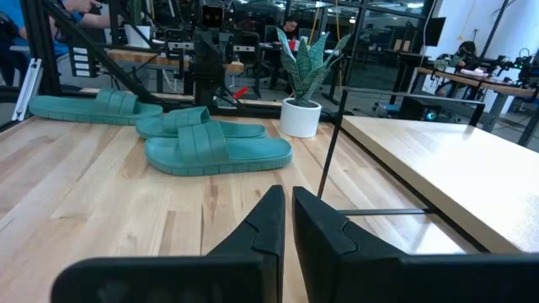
[request] Can you tell whether the ribbed strap at 116,101 is broader than 0.96 in?
[reply] yes
[request] the depth at the ribbed strap at 116,101? Roughly is fine.
[reply] approximately 23 in
[request] Looking at this photo, what's the depth of the ribbed sole at 229,168? Roughly is fine.
[reply] approximately 18 in
